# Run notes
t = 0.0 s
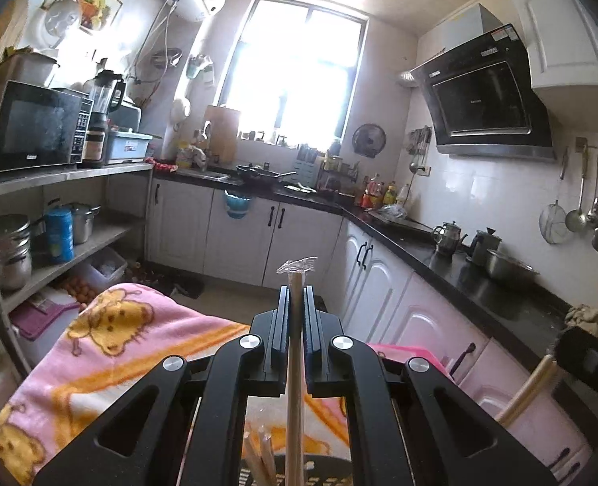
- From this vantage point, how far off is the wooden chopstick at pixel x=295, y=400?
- 0.3 feet
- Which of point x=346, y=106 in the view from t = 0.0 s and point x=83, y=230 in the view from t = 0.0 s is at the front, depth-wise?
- point x=83, y=230 in the view from t = 0.0 s
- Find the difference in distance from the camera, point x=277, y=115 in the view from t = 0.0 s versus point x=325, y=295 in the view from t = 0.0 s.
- 0.9 feet
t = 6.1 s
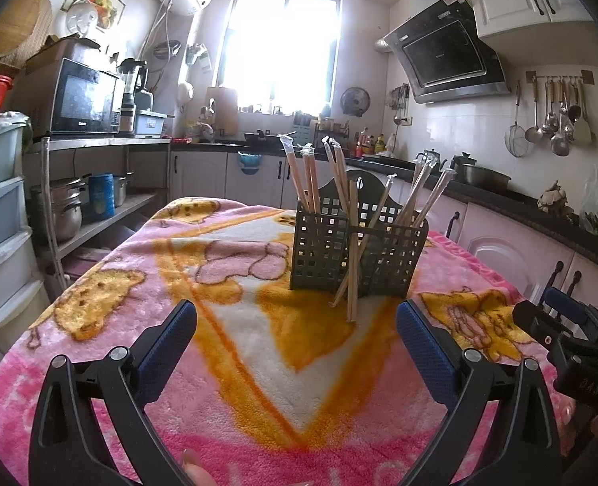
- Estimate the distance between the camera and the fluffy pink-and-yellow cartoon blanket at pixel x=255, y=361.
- 0.7 feet
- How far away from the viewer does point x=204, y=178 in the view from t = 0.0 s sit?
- 4.5 feet
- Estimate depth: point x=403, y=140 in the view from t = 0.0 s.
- 6.3 feet
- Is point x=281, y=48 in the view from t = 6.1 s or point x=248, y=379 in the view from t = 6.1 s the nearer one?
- point x=248, y=379 in the view from t = 6.1 s
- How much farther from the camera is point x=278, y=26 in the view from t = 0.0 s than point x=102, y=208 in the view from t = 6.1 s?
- 2.7 feet
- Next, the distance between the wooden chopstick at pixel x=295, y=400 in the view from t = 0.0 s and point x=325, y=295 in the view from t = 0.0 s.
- 5.1 feet
